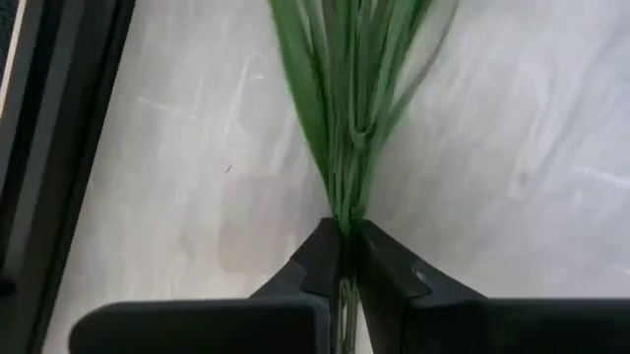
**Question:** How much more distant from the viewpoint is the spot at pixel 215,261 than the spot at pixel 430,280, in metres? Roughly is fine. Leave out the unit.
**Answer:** 0.04

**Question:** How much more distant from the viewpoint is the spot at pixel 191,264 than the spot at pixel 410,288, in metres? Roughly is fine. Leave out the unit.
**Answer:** 0.05

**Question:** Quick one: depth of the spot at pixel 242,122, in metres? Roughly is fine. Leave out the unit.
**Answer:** 0.10

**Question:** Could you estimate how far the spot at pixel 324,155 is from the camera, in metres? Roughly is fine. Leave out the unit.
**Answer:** 0.10

